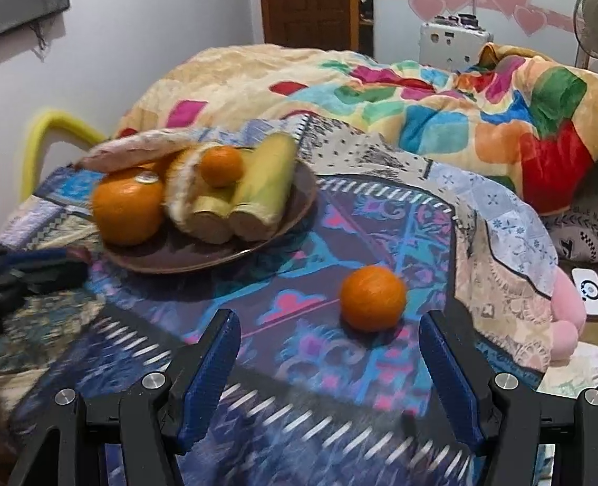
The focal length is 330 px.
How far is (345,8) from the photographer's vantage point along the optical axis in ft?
6.76

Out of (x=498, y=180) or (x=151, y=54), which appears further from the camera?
(x=151, y=54)

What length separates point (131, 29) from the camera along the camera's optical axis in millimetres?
1276

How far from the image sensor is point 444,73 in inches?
34.85

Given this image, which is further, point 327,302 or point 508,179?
point 508,179

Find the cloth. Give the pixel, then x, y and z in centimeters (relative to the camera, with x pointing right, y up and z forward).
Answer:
[283, 286], at (-1.0, -2.8, 20.9)

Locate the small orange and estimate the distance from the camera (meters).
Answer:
(373, 297), 0.163 meters

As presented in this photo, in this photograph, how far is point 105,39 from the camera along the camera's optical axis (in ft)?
3.76

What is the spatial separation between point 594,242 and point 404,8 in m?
1.79

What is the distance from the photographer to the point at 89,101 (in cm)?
119.3

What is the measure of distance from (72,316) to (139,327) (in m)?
0.07

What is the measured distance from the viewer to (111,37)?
1.18 meters

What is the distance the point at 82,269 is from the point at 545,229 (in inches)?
22.25

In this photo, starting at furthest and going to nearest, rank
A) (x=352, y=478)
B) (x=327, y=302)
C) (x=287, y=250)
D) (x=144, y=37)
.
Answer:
(x=144, y=37)
(x=287, y=250)
(x=327, y=302)
(x=352, y=478)

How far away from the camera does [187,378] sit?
0.08m

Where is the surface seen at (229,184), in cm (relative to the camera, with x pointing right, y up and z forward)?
(-5.0, 4.1, 22.9)

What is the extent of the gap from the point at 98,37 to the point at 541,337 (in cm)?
184.4

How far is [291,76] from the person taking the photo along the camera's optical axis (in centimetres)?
71.3

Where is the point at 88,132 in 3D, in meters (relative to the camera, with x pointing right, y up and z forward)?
(-0.974, 0.493, 1.206)
